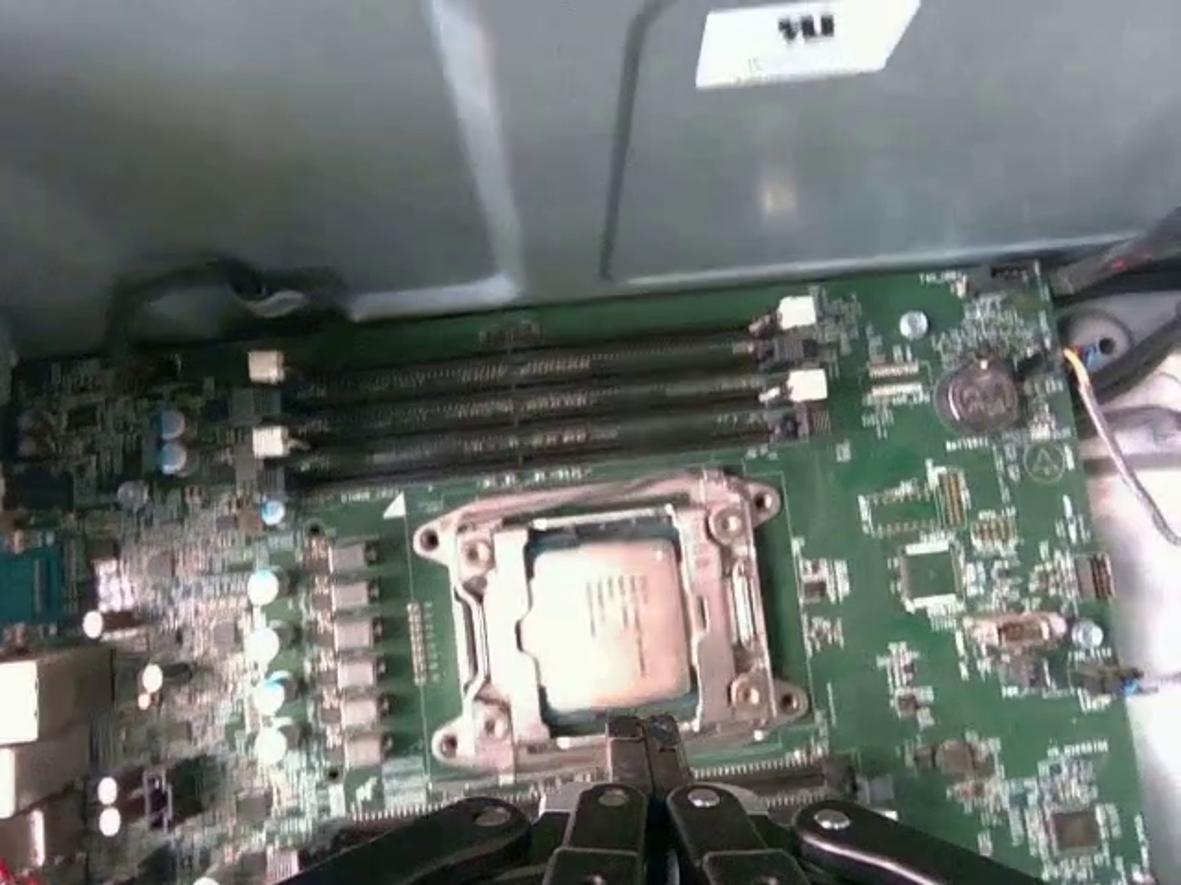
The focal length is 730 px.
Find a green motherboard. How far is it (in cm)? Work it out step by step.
Location: (382, 561)
Endpoints: (116, 657), (1108, 570)
Apparent size = √((1108 - 116)² + (657 - 570)²) = 996 px
Physical size ≈ 27.8 cm
Depth = focal length · physical size / apparent size = 730 · 27.8 / 996 = 20.4 cm
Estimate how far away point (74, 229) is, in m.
0.14
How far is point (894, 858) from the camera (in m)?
0.09
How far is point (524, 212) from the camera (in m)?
0.16
